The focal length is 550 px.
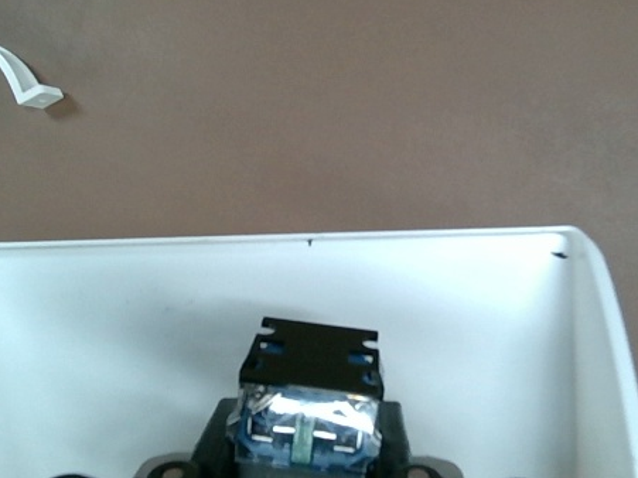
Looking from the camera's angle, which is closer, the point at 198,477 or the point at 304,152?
the point at 198,477

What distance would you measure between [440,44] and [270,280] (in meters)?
0.276

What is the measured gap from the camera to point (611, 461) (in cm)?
16.7

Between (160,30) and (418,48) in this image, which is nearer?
(418,48)

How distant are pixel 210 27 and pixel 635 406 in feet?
1.304

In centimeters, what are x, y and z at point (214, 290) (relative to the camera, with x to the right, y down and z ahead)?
(-4.0, 2.0, 21.5)

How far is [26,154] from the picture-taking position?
467 mm

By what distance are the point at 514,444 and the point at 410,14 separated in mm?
324

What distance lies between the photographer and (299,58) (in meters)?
0.424

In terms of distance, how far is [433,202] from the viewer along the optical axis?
1.333 feet

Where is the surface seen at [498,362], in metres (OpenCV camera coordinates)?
(0.067, 0.046, 0.201)

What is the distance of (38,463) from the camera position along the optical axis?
0.772ft

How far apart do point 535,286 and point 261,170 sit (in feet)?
0.901

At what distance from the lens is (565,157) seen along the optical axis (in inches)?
15.29

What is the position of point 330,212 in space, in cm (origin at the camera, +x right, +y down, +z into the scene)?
(0.9, -2.0, 42.1)

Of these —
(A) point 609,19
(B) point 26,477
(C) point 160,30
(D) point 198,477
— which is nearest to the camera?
(D) point 198,477

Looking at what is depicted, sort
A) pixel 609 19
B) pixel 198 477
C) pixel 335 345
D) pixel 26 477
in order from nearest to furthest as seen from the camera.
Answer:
1. pixel 198 477
2. pixel 335 345
3. pixel 26 477
4. pixel 609 19

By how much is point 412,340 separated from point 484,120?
247 mm

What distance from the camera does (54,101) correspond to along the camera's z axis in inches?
18.14

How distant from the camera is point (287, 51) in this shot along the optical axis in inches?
16.76

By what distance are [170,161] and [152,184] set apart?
0.024 meters

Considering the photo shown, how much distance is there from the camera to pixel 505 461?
0.199 meters

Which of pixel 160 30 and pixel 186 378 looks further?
pixel 160 30
